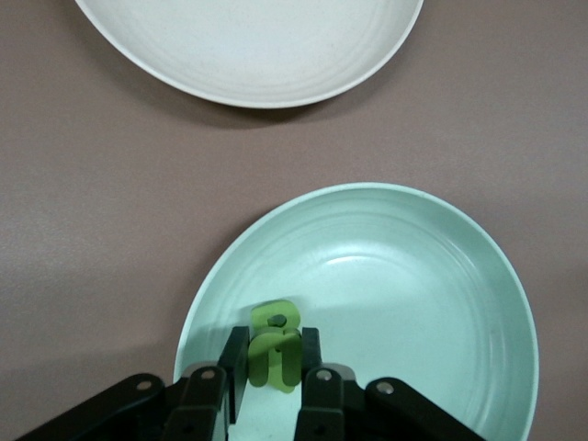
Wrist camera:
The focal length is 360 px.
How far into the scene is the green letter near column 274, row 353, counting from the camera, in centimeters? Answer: 16.0 cm
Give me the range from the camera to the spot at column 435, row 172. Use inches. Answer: 8.8 in
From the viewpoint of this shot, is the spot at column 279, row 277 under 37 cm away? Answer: yes
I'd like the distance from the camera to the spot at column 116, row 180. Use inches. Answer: 7.4 in
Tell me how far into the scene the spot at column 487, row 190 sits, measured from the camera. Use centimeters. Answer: 23.1 cm
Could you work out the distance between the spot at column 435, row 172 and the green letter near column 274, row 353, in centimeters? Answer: 14.8 cm
